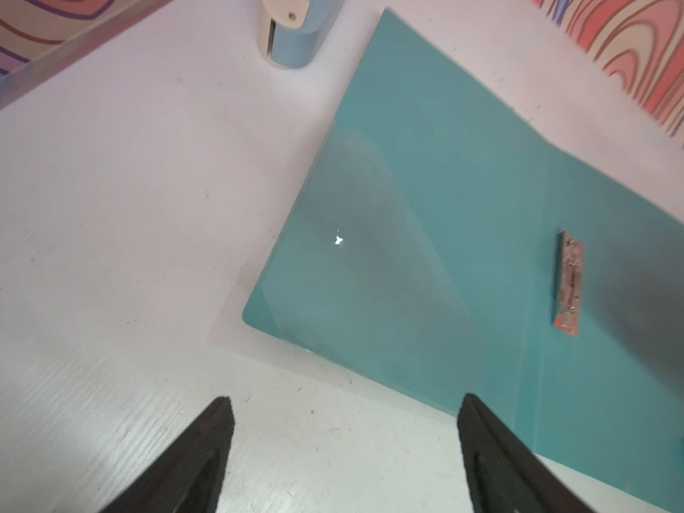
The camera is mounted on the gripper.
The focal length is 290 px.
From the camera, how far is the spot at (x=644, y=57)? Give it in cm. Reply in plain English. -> Along the camera's viewing axis, the spot at (x=644, y=57) is 41.3 centimetres out.
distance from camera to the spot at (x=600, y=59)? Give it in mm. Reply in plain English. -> The distance between the lens and the spot at (x=600, y=59) is 439 millimetres.
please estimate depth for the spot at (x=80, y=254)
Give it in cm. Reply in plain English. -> In this image, the depth of the spot at (x=80, y=254) is roughly 17.7 centimetres.
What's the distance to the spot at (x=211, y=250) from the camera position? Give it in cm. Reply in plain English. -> The spot at (x=211, y=250) is at a depth of 20.0 centimetres.
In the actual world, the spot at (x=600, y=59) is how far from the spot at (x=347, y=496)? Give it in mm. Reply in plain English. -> The real-world distance between the spot at (x=600, y=59) and the spot at (x=347, y=496) is approximately 635 millimetres.
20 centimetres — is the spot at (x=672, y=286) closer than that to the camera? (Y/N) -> N
